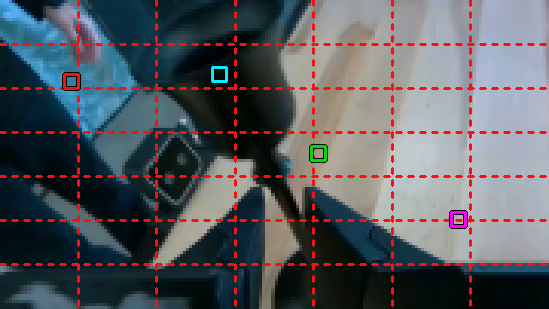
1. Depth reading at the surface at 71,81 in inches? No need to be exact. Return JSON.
{"value_in": 68}
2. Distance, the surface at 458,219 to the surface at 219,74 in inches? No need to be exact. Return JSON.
{"value_in": 7}
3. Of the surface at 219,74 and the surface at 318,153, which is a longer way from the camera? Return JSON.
{"value": "surface at 318,153"}
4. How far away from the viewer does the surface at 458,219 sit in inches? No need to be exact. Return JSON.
{"value_in": 7}
